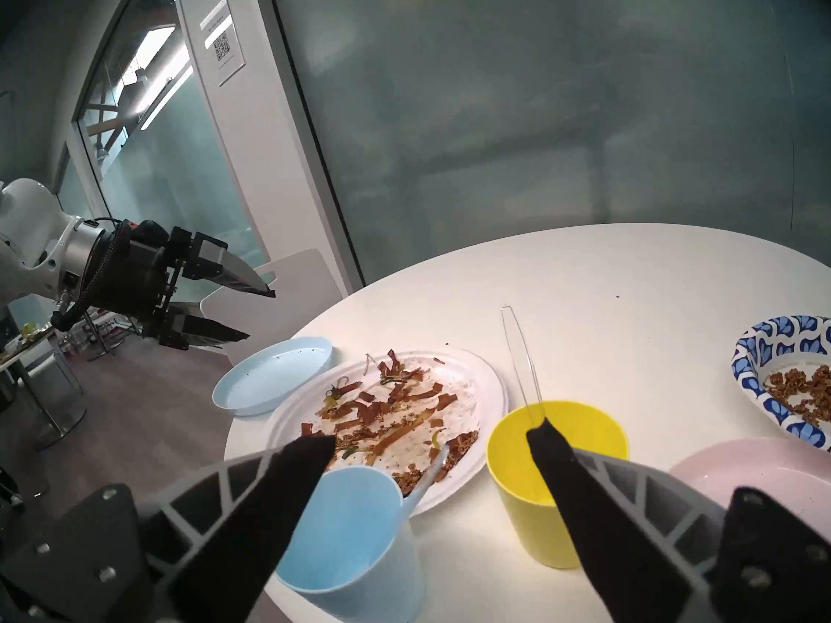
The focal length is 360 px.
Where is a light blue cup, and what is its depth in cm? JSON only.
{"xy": [345, 561], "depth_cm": 22.4}
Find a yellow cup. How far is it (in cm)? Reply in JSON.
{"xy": [590, 429], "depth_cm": 20.6}
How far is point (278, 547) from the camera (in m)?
0.085
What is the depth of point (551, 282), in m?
0.579
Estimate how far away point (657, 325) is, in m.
0.401
